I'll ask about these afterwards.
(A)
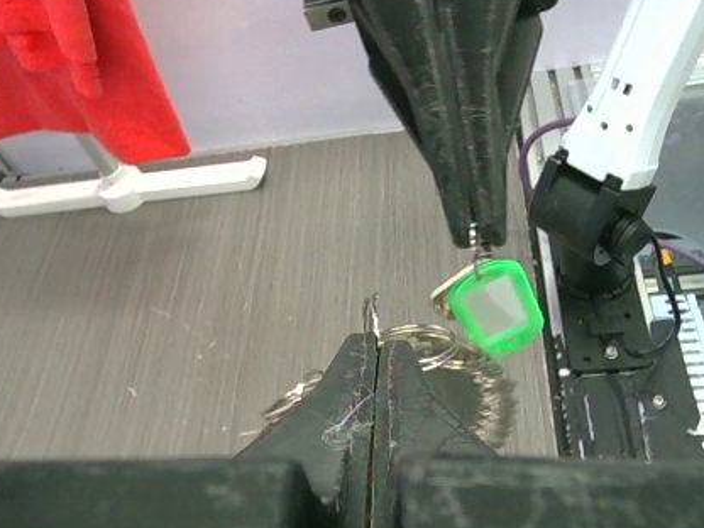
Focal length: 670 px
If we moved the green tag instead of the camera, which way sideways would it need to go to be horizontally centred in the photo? Left
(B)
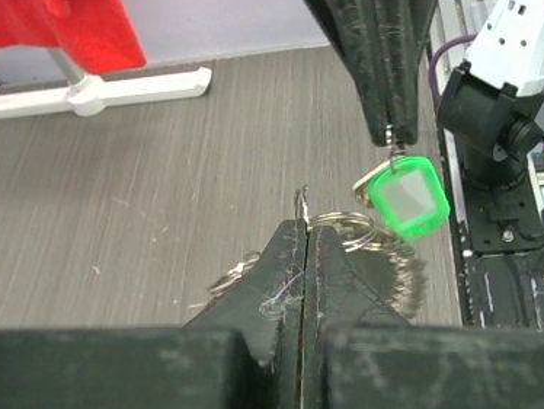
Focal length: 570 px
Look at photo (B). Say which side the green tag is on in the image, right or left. Right
